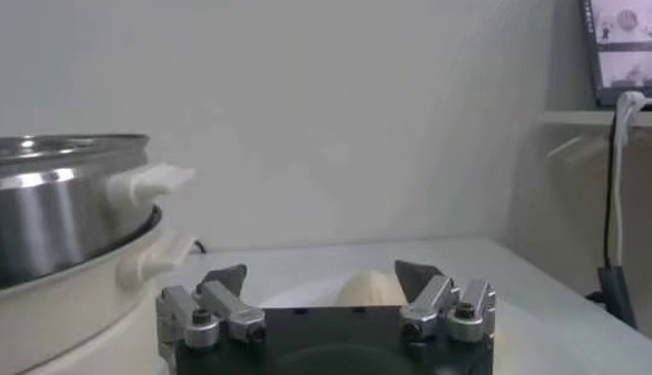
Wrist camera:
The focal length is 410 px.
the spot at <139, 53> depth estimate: 0.601 m
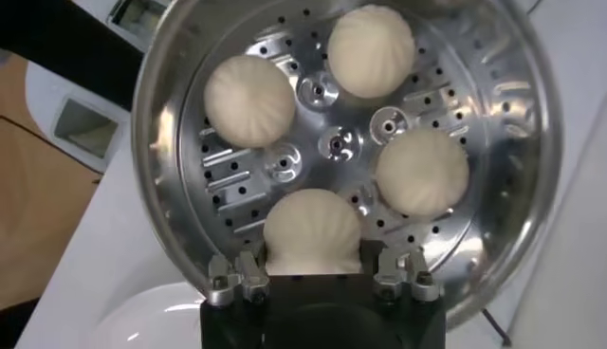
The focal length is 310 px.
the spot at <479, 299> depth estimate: 0.209 m
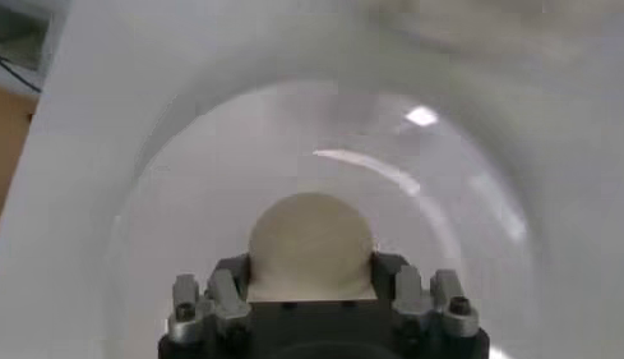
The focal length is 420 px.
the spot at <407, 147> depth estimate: 0.320 m
